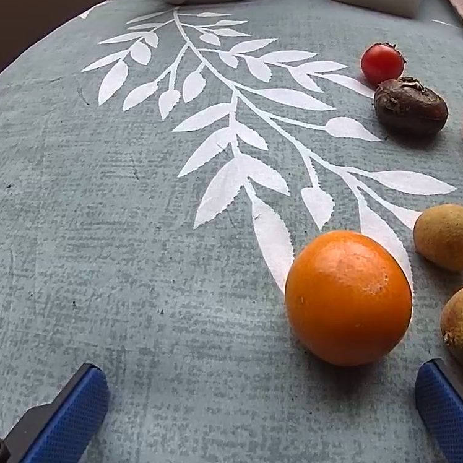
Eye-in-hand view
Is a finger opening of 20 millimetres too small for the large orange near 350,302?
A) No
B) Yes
B

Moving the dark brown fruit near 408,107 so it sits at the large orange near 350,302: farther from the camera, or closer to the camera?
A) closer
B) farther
A

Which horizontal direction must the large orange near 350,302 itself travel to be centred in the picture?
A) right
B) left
B

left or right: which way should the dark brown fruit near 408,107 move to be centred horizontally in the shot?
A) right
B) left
B

